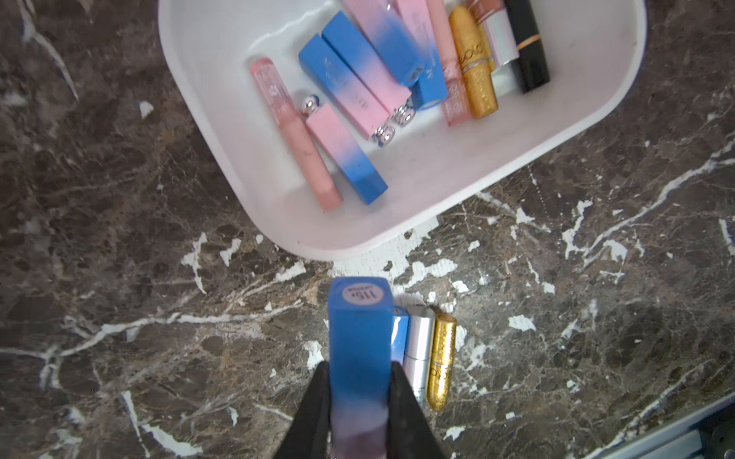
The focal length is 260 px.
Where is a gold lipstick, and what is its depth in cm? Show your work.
Position in the image: (445, 329)
Edges: (436, 410), (447, 314)
Size in pixels = sqrt((447 - 436)^2 + (410 - 314)^2) = 97 px
Physical size: about 7.5 cm
Depth = focal length * physical size / size in pixels = 260 * 7.5 / 97 = 20.1 cm
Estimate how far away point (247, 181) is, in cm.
13.8
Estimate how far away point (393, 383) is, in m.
0.079
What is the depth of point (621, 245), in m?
0.232
